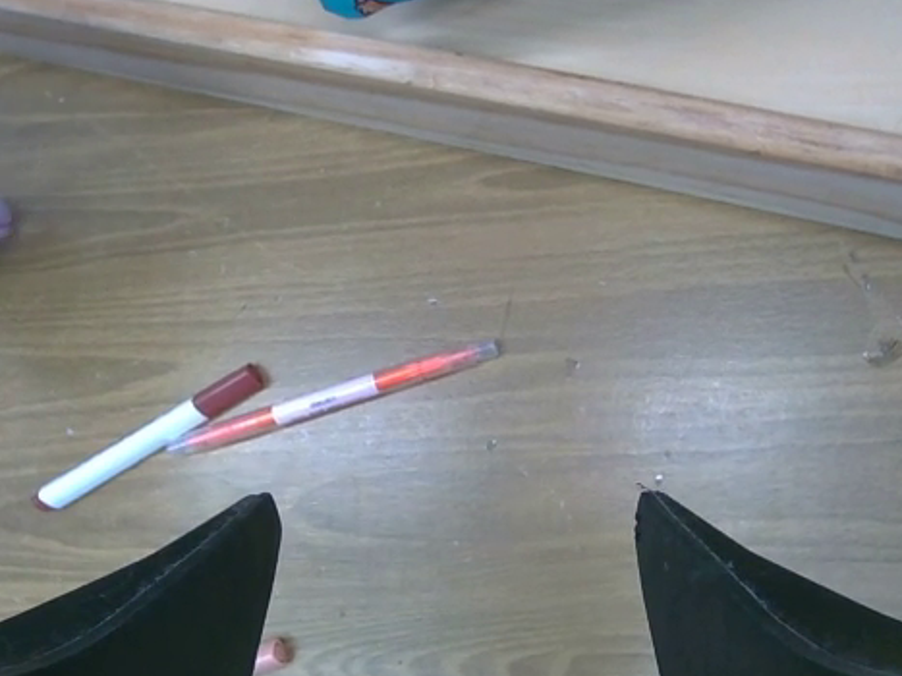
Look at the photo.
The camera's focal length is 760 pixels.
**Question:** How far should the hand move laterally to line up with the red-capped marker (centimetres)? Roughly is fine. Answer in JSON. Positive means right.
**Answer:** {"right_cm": -14}

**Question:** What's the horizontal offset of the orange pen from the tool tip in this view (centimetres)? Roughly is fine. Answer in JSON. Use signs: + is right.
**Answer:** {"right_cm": -5}

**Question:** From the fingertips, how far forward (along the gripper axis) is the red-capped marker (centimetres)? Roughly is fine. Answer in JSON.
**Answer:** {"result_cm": 13}

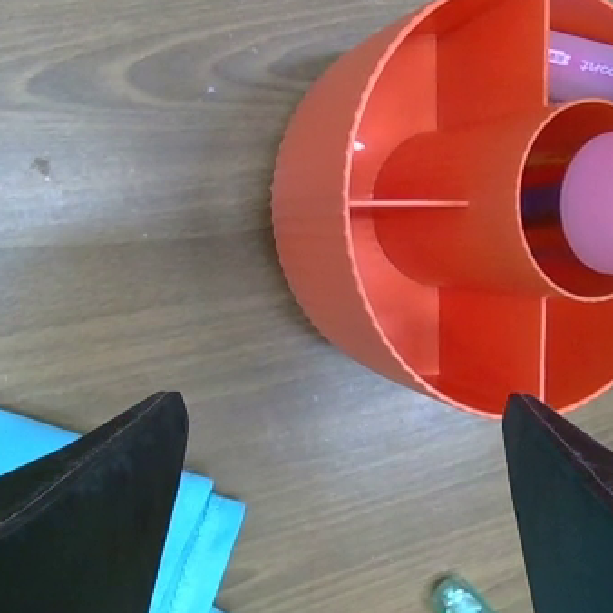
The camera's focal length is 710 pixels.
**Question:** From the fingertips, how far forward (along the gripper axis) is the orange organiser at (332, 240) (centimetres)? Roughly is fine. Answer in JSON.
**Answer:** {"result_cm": 8}

